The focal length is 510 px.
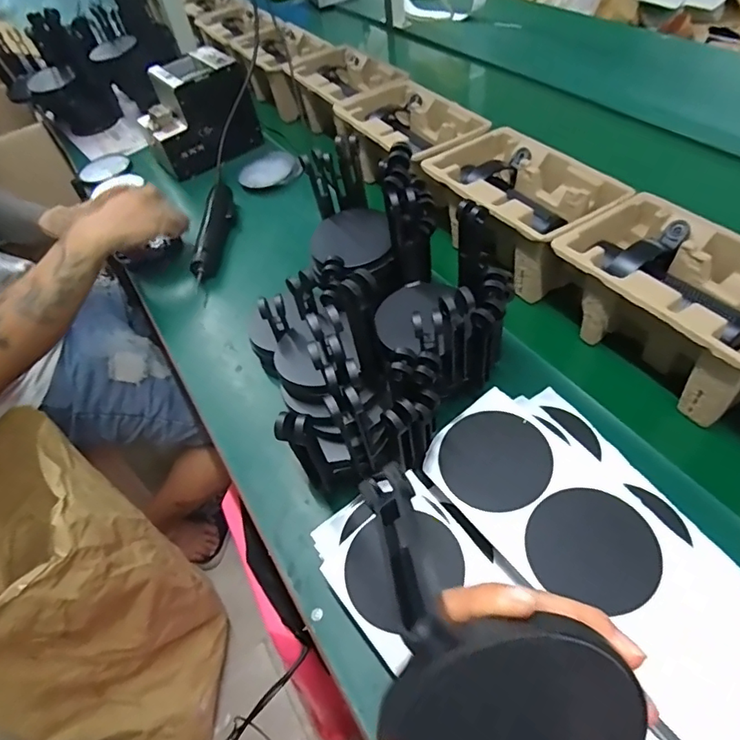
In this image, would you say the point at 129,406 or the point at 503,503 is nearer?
the point at 503,503

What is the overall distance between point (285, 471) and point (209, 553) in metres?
0.81

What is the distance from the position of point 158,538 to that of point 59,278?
1.614 feet

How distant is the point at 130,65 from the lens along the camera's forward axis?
1.07 m

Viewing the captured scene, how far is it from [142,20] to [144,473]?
3.644 feet

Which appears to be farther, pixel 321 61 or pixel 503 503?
pixel 321 61

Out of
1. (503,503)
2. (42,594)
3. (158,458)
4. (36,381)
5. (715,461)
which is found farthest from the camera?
(158,458)

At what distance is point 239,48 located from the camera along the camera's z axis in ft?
3.39

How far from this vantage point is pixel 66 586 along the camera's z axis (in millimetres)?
703

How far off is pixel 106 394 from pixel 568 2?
157.9cm

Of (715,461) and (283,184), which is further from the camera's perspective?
(283,184)

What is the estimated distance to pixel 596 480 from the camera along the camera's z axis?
455mm

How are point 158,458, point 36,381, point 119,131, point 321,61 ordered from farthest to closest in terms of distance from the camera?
point 158,458, point 119,131, point 321,61, point 36,381

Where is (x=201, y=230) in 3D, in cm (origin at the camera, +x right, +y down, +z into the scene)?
(-25.3, -21.0, 76.2)

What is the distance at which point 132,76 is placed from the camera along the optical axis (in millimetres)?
1092

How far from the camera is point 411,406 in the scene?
1.325 ft

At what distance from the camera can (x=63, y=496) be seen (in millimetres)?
715

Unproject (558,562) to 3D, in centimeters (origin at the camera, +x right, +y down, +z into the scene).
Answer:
(14.5, 14.7, 38.8)

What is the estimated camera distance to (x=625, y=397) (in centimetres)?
56.3

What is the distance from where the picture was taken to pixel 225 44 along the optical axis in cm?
104.3

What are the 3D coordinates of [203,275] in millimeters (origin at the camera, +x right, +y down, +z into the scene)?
(-238, -135, 724)

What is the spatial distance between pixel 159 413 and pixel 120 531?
0.21 m

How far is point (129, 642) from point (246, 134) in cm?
91.3
